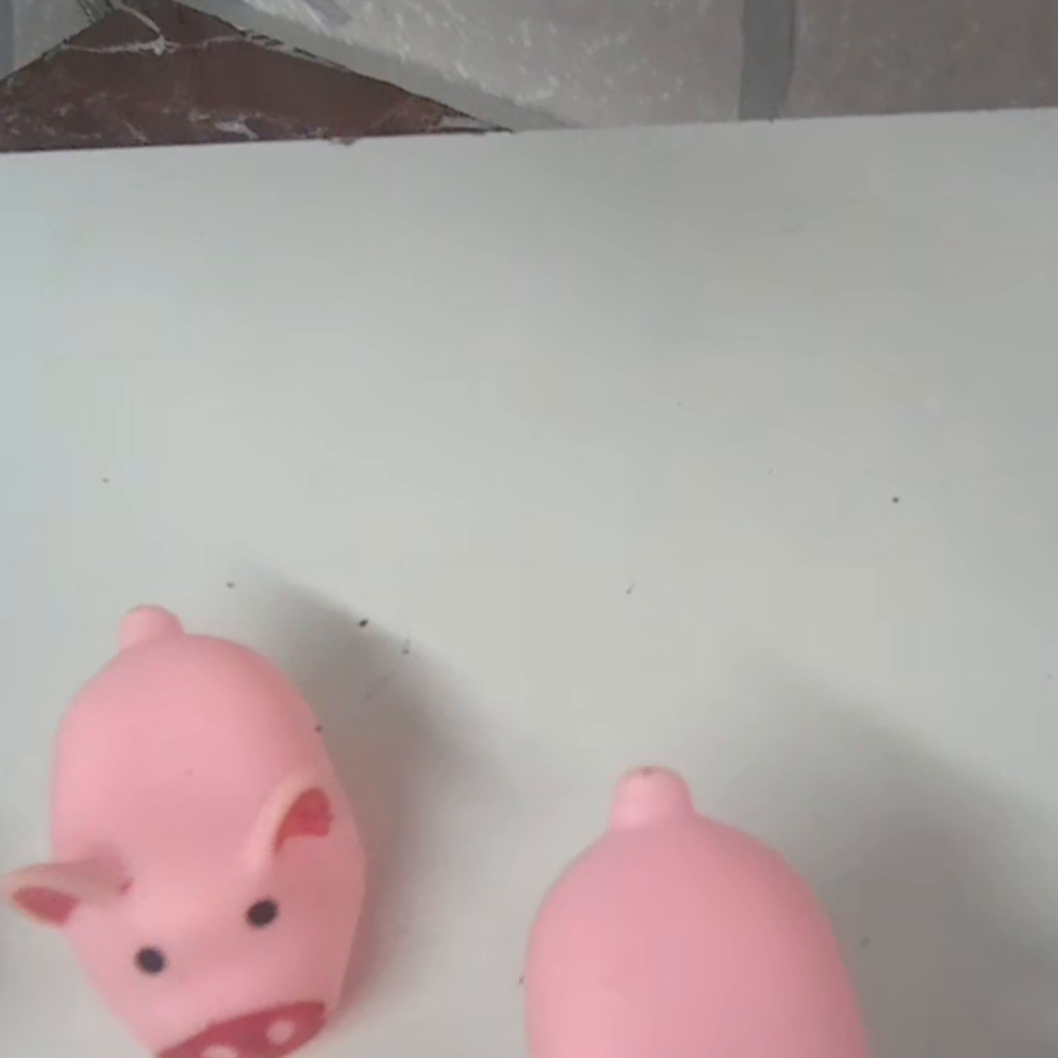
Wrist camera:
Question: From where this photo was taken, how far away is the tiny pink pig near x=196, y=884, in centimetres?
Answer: 11 cm

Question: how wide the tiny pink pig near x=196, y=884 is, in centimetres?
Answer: 4 cm

